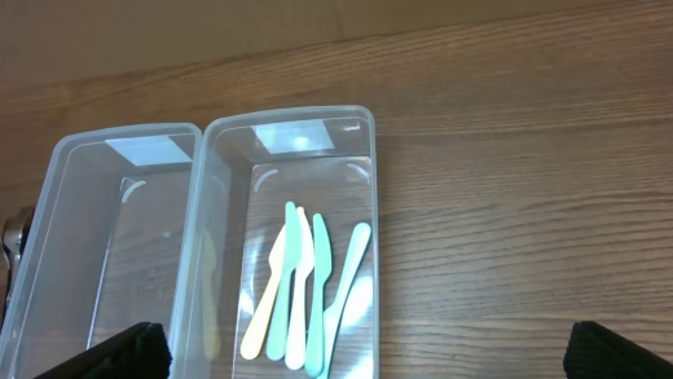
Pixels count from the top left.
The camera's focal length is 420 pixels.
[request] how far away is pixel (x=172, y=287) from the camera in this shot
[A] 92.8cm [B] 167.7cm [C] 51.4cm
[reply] C
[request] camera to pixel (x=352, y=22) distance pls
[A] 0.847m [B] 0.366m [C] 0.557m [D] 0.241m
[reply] C
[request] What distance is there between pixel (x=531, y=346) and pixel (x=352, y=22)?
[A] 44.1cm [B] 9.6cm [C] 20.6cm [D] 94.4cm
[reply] A
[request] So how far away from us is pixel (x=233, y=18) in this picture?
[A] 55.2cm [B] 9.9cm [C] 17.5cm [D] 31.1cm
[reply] A
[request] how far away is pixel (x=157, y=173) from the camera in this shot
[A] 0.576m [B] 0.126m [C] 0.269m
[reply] A
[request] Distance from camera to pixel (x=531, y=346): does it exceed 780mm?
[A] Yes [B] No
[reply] B
